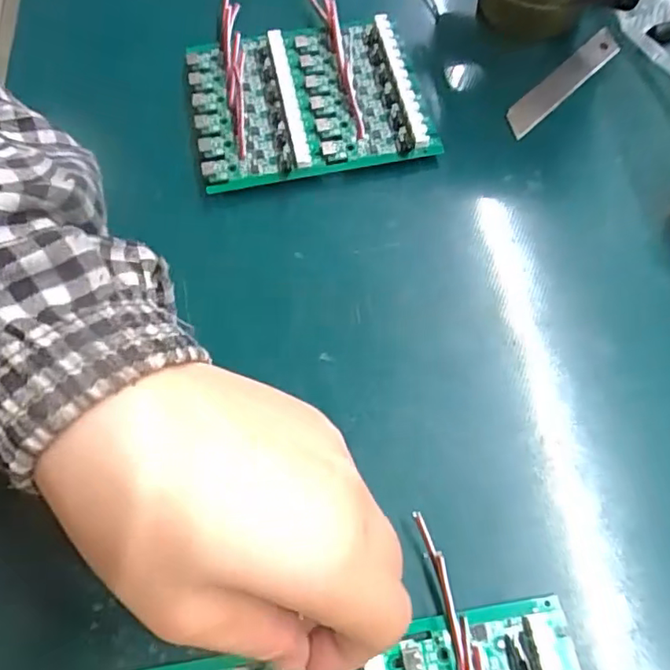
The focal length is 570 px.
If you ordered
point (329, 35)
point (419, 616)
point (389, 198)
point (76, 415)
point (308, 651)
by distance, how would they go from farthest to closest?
point (329, 35) > point (389, 198) > point (419, 616) > point (308, 651) > point (76, 415)

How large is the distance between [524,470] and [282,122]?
21.1 cm

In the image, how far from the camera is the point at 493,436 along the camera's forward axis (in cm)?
24.9

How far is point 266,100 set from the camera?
314mm

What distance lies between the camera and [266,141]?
303 millimetres

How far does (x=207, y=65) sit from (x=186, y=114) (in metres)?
0.034

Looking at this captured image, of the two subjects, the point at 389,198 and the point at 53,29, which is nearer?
the point at 389,198

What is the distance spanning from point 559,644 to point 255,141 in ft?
0.877

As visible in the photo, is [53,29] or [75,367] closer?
[75,367]

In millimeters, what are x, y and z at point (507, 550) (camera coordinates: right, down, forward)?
(70, 87, 231)

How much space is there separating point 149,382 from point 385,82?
0.232 metres

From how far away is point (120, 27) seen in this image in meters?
0.460

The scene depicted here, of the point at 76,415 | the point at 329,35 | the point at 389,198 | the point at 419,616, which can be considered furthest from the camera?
the point at 329,35

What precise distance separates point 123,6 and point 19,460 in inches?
16.57

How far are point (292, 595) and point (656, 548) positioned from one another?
16.3 cm

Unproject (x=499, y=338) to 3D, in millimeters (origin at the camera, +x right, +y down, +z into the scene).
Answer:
(76, 2, 265)

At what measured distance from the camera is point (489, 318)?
269 millimetres

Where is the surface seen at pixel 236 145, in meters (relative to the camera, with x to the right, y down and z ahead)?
(-0.052, -0.100, 0.303)

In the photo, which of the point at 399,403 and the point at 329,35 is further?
the point at 329,35

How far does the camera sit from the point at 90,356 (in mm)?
150

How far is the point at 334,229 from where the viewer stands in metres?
0.295

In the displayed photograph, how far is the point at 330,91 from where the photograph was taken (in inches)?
12.50

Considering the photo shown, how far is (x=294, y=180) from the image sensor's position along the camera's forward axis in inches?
11.74
